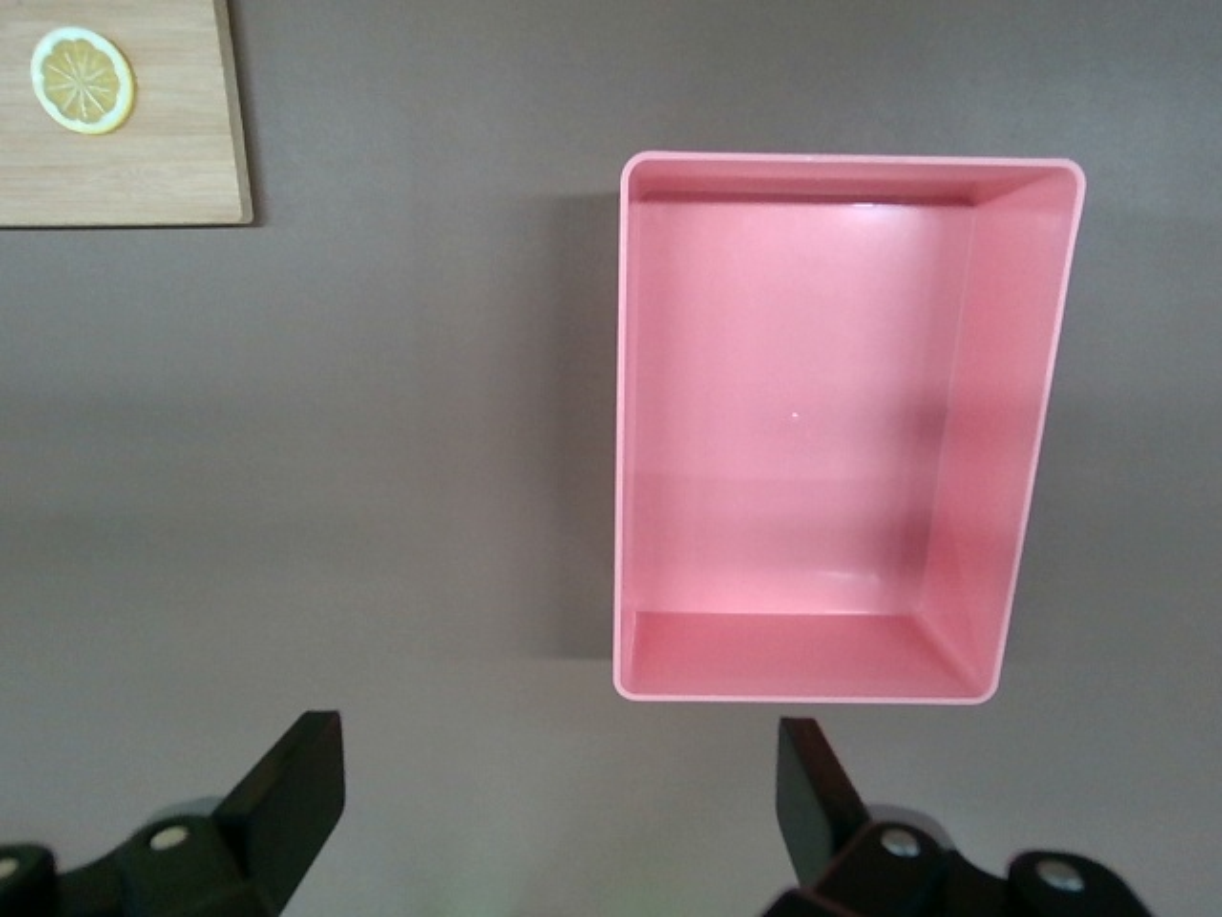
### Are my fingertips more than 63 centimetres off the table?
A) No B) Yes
A

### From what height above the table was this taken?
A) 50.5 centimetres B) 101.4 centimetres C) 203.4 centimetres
A

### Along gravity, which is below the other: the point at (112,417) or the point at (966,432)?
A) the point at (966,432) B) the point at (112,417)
B

